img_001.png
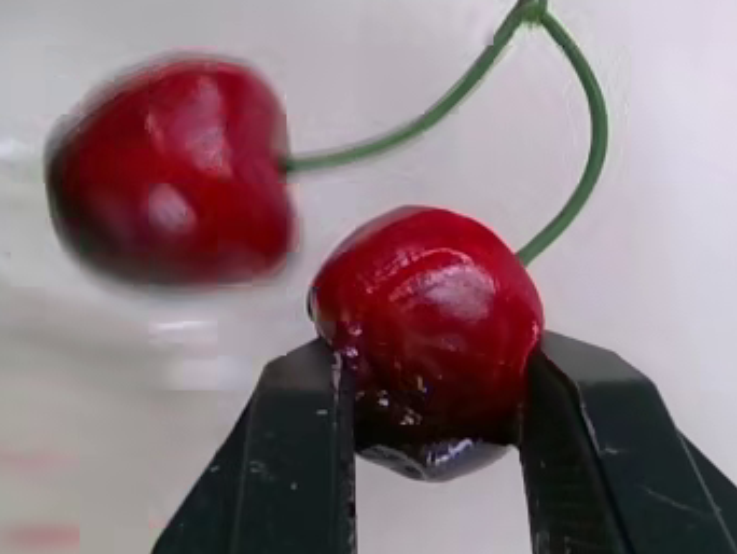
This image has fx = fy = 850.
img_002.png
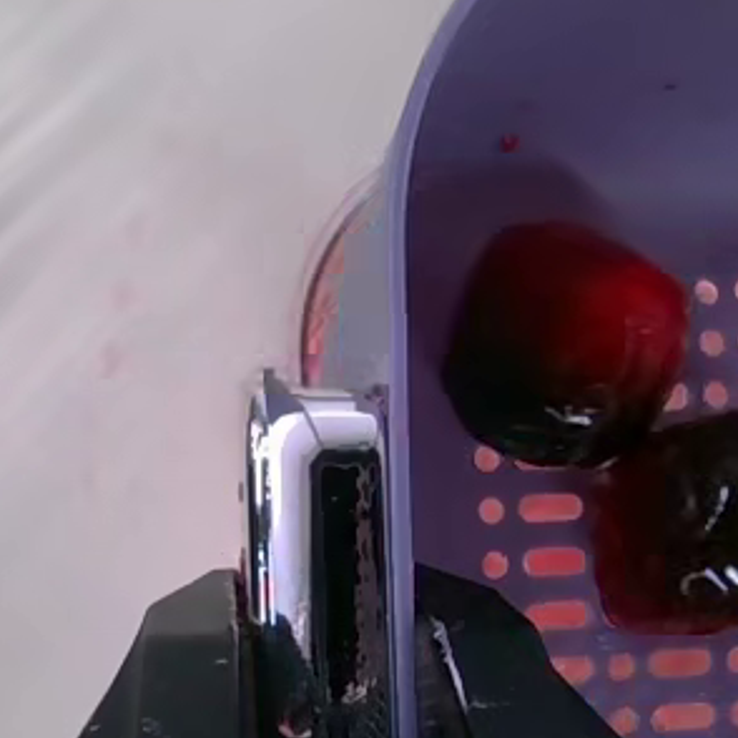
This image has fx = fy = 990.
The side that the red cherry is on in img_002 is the right.
